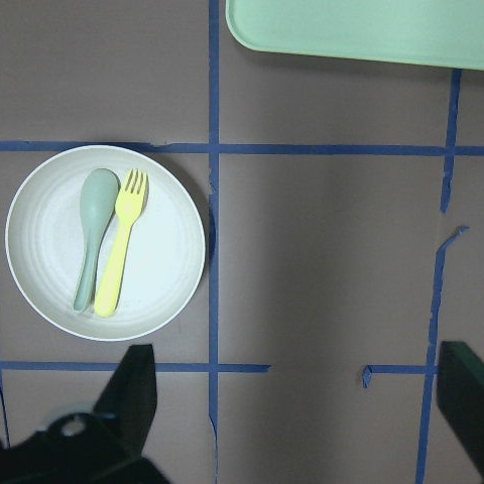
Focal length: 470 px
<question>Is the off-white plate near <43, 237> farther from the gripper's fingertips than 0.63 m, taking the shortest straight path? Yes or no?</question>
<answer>No</answer>
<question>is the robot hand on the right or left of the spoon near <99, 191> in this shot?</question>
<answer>Right</answer>
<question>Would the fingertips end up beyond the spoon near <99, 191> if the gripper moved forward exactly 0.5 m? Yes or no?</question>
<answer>Yes</answer>
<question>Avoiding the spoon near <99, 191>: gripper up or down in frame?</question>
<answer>Down</answer>
